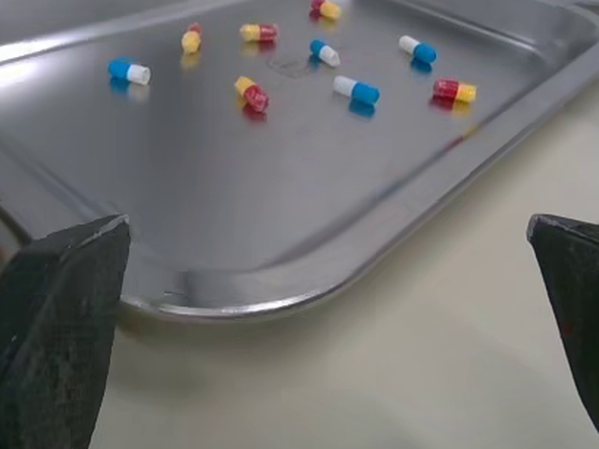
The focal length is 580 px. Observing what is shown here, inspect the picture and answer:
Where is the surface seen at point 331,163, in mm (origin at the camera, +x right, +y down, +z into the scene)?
(11, -22, 201)

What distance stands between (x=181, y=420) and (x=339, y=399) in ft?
0.108

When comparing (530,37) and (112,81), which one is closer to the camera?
(112,81)

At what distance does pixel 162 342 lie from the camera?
13.1 cm

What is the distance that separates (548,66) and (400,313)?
0.676ft

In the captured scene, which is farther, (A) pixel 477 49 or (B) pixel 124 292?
(A) pixel 477 49

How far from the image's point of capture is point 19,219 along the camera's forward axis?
12.1 centimetres

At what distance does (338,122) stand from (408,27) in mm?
127

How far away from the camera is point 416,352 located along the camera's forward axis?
0.137 m

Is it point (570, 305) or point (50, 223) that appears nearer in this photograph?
point (570, 305)

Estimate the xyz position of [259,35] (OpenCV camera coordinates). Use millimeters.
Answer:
(-20, -93, 276)

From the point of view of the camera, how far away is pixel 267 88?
239 mm

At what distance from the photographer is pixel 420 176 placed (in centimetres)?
16.1

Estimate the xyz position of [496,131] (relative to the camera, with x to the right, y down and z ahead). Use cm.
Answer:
(6.4, -3.1, 18.8)

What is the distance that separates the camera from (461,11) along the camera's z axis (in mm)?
337

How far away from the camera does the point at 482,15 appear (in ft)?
1.087

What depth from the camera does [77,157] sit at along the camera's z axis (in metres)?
0.181

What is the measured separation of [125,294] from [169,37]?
19.0 cm

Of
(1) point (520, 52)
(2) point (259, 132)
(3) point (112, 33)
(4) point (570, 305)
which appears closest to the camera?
(4) point (570, 305)

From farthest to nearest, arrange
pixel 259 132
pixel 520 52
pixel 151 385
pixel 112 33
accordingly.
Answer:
pixel 520 52 > pixel 112 33 > pixel 259 132 > pixel 151 385

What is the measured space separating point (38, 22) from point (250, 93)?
3.93 inches

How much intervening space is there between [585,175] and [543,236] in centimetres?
12.9

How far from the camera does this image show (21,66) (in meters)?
0.225
